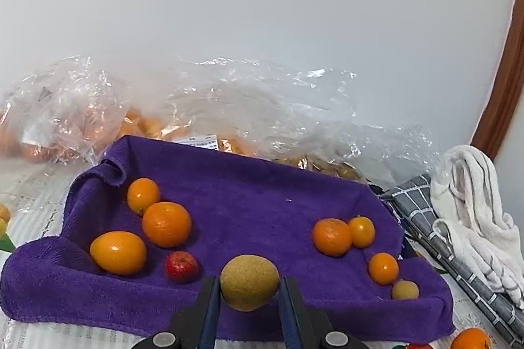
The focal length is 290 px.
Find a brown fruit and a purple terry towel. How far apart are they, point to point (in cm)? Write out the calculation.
Brown fruit: at (248, 281), depth ≈ 11.4 cm
Purple terry towel: at (253, 209), depth ≈ 31.4 cm
Gap across the image ≈ 3.1 cm
Depth gap = 31.4 − 11.4 = 20.0 cm
Total distance = √(gap across the image² + depth gap²) = √(3.1² + 20.0²) = 20.2 cm
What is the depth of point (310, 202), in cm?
35.6
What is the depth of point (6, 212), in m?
0.200
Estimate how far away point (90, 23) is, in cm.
30.8
